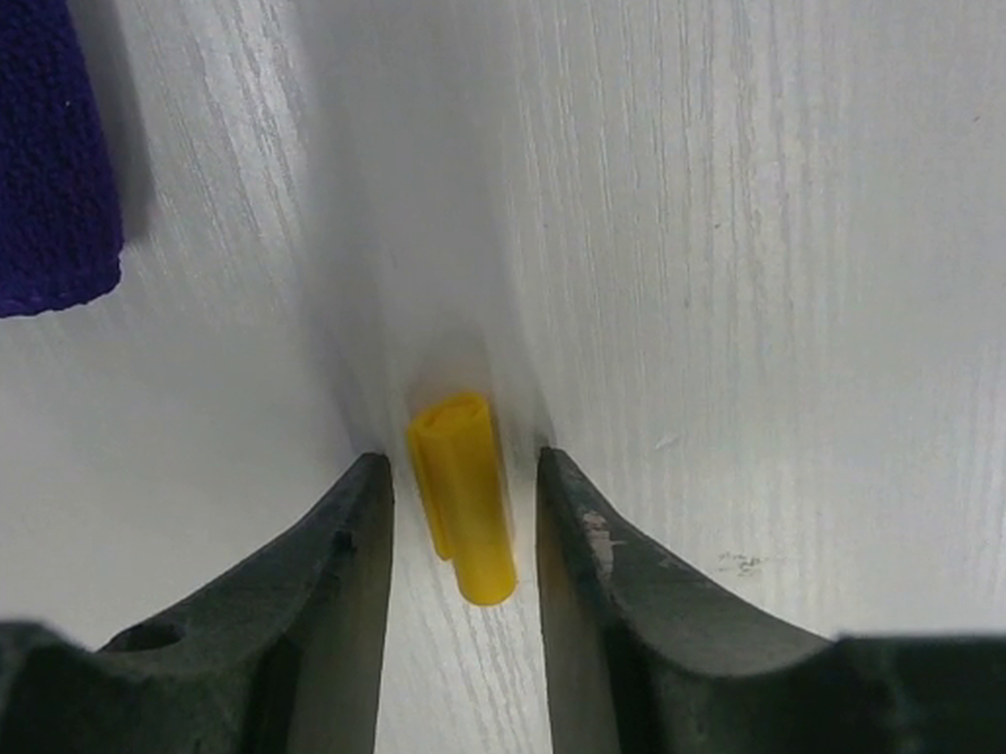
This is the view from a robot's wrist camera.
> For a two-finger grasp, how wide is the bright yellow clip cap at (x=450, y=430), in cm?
Best guess: 1.4 centimetres.
